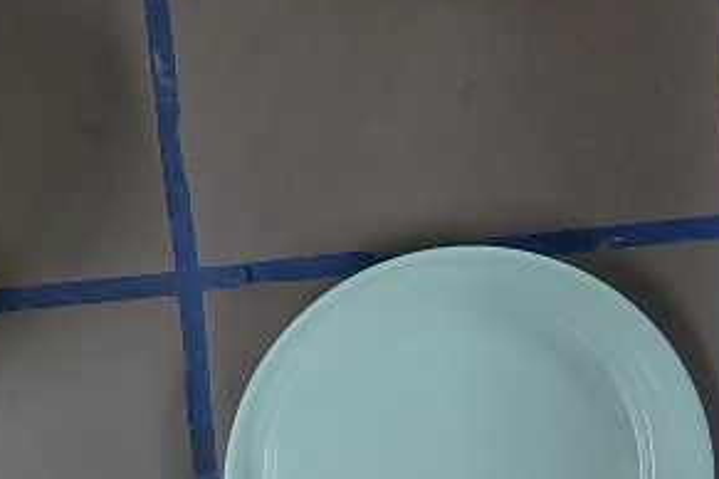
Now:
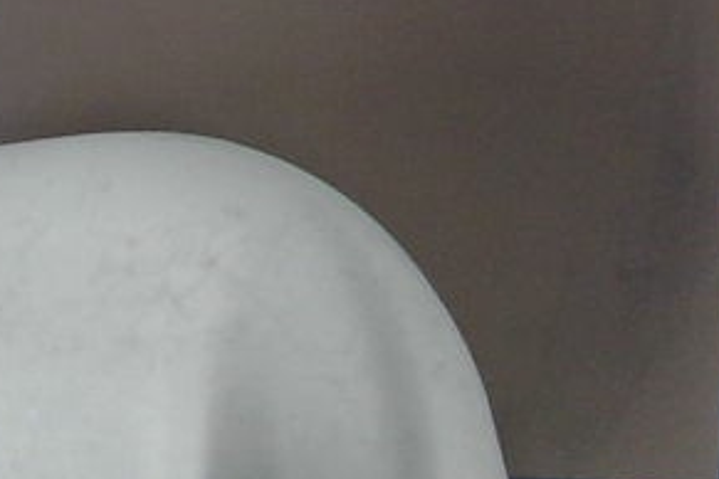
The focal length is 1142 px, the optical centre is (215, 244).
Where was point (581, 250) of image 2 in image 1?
[53, 116]
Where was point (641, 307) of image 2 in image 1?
[100, 151]
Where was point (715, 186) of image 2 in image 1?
[137, 59]
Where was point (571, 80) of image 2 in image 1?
out of view
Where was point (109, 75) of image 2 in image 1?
out of view
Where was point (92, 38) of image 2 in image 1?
out of view
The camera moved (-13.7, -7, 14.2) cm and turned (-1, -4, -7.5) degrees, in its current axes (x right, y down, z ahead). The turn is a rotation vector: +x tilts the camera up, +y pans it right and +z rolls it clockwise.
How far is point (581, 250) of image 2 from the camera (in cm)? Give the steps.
In image 1: (53, 116)
Lens distortion: small
Without the rotation = (53, 116) rotated by (1, 4, 7.5) degrees = (152, 82)
Disparity in x = 152 - 581 = -429 px
Pixels from centre = 152 - 215 = -63 px
Depth = (focal length * move right - pixels from centre * move ahead) / disparity = (1142 * (-13.7) - (-63) * 14.2) / (-429) = (-15645.4 - (-894.6)) / (-429) = -14750.8 / (-429) = 34.4 cm
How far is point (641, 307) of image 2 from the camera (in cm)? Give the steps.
In image 1: (100, 151)
Lens distortion: small
Without the rotation = (100, 151) rotated by (1, 4, 7.5) degrees = (194, 122)
Disparity in x = 194 - 641 = -447 px
Pixels from centre = 194 - 215 = -21 px
Depth = (focal length * move right - pixels from centre * move ahead) / disparity = (1142 * (-13.7) - (-21) * 14.2) / (-447) = (-15645.4 - (-298.2)) / (-447) = -15347.2 / (-447) = 34.3 cm
